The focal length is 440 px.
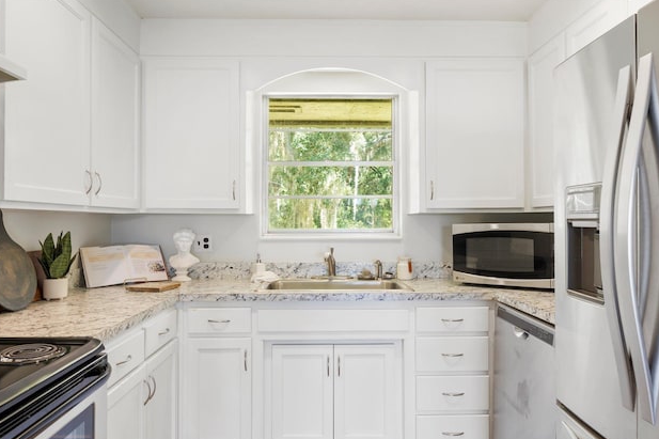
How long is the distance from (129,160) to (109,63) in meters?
0.51

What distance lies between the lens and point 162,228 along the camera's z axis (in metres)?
2.79

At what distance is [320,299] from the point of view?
2.19m

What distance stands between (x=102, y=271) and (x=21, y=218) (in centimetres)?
54

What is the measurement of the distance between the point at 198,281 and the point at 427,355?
1398mm

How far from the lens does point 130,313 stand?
1.68 meters

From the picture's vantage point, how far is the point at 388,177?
117 inches

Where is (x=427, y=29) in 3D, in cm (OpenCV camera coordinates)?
(58, -112, 258)

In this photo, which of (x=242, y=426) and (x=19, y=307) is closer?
(x=19, y=307)

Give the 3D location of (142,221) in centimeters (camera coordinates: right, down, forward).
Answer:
(-120, 1, 279)

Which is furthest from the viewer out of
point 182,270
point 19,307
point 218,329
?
point 182,270

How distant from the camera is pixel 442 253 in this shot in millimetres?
2828

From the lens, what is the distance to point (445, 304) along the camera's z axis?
2.23 meters

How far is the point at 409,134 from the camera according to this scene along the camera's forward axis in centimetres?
275

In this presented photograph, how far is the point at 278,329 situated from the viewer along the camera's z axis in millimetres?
2205

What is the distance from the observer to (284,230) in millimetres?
2919

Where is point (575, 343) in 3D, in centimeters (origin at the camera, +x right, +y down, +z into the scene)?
(67, 34, 120)

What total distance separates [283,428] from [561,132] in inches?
73.7

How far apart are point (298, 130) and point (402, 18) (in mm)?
945

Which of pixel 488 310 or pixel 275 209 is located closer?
pixel 488 310

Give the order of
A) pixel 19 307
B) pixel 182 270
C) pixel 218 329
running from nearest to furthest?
pixel 19 307 < pixel 218 329 < pixel 182 270

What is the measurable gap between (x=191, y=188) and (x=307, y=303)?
38.0 inches
